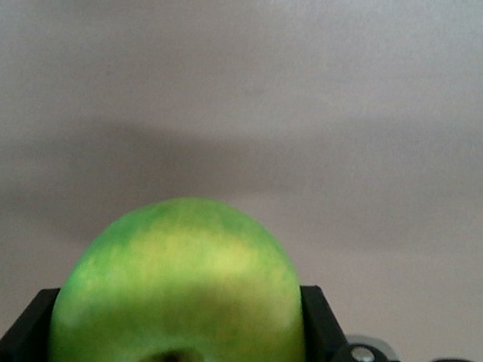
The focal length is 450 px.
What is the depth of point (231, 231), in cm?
13.2
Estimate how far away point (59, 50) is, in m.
0.24
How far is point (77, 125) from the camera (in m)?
0.25
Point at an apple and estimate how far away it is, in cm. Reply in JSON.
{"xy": [178, 313], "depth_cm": 11.6}
